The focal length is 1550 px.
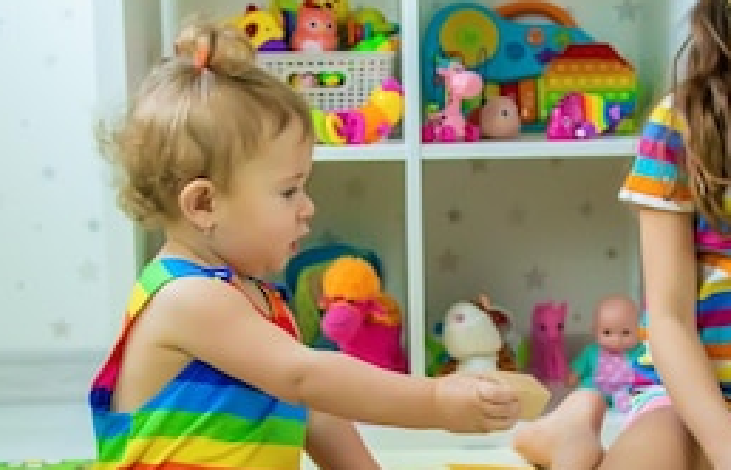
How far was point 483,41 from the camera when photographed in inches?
88.1

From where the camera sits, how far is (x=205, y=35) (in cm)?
132

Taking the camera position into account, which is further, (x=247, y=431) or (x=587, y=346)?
(x=587, y=346)

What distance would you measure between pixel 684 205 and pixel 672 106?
11cm

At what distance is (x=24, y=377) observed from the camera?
2387 mm

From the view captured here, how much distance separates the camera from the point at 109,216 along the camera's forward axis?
6.50 ft

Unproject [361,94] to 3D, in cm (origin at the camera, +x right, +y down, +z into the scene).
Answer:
(0, -19, 212)

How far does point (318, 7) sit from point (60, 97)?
42 cm

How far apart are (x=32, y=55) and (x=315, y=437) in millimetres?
1034

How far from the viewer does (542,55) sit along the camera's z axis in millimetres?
2236

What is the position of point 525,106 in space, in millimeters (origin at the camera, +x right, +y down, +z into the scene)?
(230, -186, 2226)

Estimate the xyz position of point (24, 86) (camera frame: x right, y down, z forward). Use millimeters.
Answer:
(-493, -216, 2340)

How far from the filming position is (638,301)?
7.49 feet

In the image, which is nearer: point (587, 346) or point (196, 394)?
point (196, 394)

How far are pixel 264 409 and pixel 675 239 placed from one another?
1.60ft

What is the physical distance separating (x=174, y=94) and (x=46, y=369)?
1.16 metres

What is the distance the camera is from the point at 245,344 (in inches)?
50.4

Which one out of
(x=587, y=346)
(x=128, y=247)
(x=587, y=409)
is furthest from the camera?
(x=587, y=346)

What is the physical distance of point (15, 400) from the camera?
239 centimetres

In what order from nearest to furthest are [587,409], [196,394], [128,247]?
[196,394], [587,409], [128,247]

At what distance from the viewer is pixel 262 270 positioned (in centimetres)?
137

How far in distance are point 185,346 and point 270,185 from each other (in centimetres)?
15

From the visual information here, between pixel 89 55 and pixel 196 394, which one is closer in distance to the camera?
pixel 196 394
